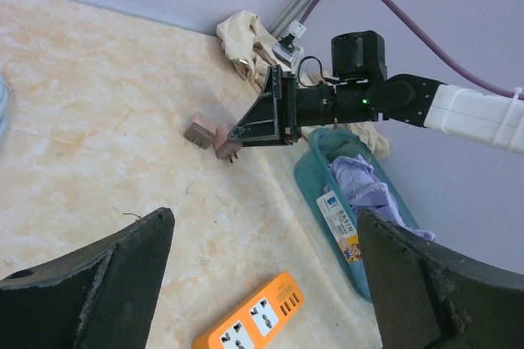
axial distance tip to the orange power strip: 1.1 cm
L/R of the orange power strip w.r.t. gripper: left
